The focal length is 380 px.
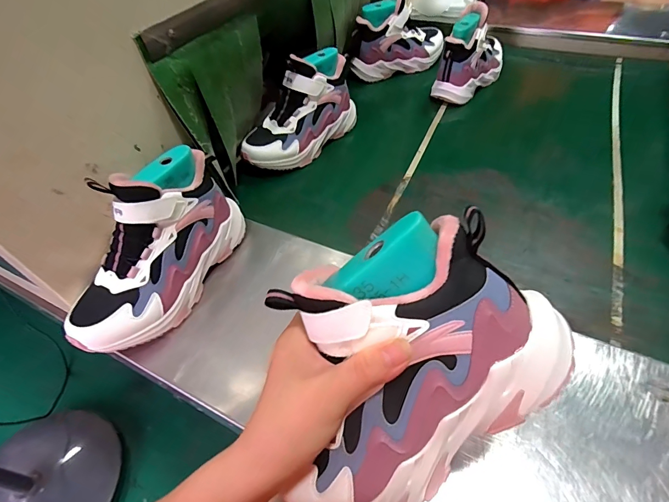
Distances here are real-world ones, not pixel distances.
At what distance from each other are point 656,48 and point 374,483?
1017 mm

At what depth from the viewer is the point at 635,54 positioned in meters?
0.799

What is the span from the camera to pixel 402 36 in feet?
2.642

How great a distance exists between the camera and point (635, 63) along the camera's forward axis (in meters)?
0.805

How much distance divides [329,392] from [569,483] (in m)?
0.242

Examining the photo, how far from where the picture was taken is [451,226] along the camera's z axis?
0.227m

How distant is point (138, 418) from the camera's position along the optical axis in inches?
46.72

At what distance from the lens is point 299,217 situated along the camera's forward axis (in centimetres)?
69.2

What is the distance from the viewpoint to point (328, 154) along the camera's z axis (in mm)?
698

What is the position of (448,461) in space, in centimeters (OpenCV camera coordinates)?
(7.4, 13.7, 24.4)

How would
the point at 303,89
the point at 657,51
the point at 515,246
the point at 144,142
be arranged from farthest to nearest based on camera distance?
the point at 657,51 → the point at 303,89 → the point at 515,246 → the point at 144,142

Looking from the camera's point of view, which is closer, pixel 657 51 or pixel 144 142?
pixel 144 142

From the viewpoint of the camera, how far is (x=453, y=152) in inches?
27.35

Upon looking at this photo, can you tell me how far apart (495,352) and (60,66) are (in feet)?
1.497

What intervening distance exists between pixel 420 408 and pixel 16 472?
127.1 cm

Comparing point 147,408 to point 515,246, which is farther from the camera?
point 147,408

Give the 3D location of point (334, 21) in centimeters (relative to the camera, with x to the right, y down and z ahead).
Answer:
(0.1, -42.7, 70.7)

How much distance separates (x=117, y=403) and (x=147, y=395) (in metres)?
0.088

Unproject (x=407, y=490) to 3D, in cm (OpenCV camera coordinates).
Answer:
(4.7, 15.4, 24.3)

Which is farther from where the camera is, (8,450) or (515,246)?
(8,450)

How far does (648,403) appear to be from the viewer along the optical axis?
1.115ft

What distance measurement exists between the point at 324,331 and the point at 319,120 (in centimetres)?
50.0

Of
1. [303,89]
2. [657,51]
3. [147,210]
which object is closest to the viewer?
[147,210]
